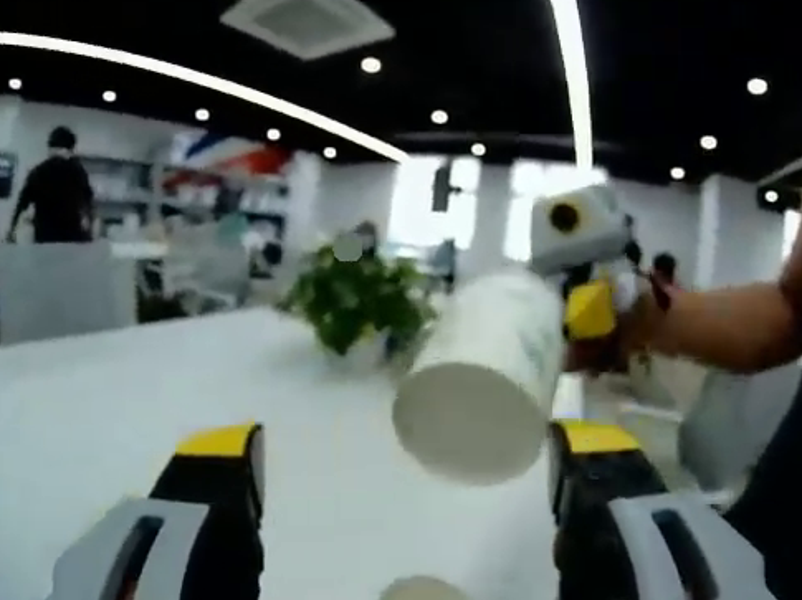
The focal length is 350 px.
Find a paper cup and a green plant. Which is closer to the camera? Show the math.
Paper cup: at (472, 407), depth ≈ 10.5 cm
Green plant: at (351, 300), depth ≈ 76.4 cm
Compare the depths: 10.5 < 76.4
Answer: paper cup
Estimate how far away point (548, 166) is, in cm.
509.3
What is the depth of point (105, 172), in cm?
336.1
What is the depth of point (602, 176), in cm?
468.2
